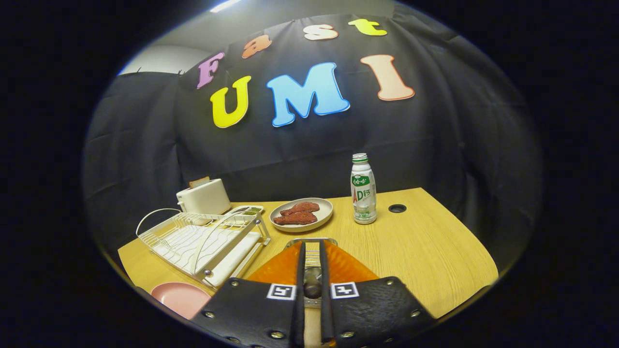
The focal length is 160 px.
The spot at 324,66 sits 20.8 inches from the camera.
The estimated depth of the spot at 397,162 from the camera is 22.2 inches.
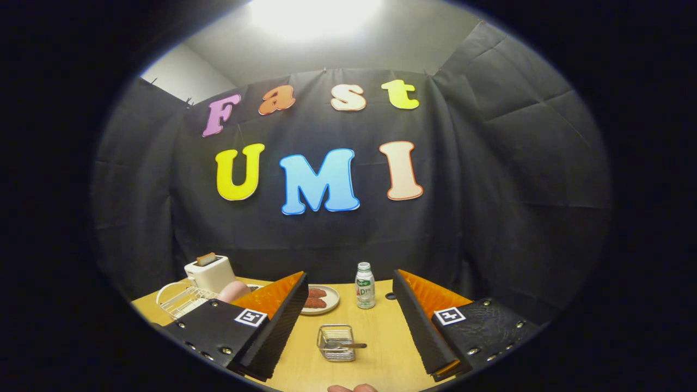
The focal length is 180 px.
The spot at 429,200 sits 29.5 inches from the camera.
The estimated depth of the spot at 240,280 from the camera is 26.8 inches.
